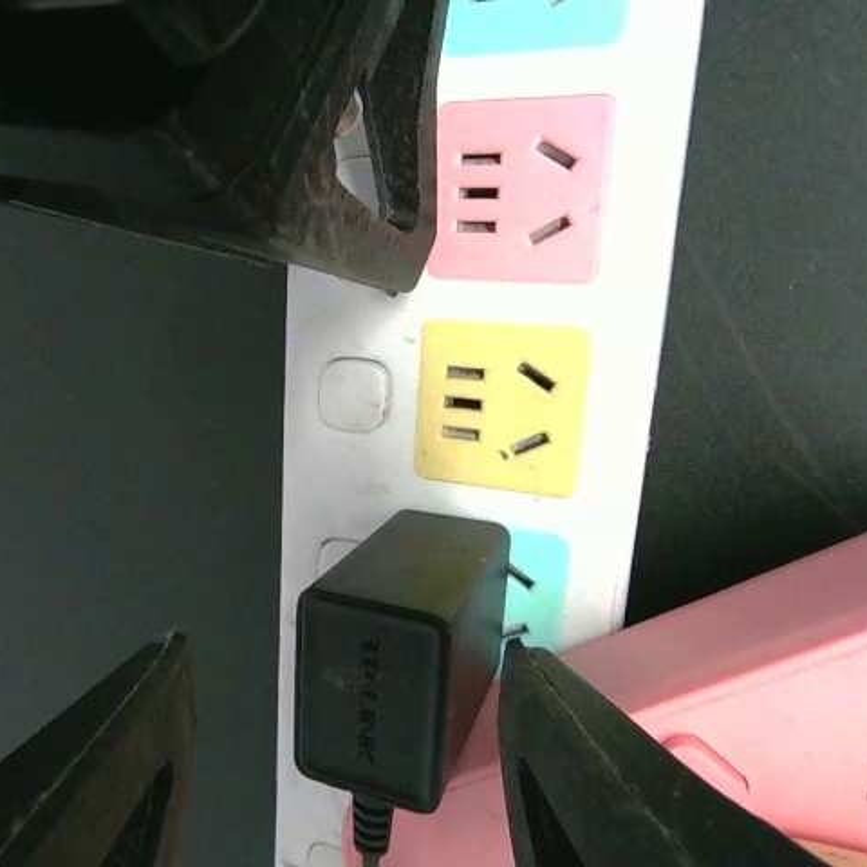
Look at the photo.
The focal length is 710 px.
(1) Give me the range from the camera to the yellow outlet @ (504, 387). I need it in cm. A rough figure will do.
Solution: It's about 14cm away.
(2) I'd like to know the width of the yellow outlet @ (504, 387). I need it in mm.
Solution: Close to 32mm.
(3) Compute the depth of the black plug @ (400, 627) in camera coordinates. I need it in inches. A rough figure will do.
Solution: Depth: 4in.
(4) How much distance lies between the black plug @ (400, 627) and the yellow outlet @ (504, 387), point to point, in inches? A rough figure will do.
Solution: Roughly 2in in a straight line.
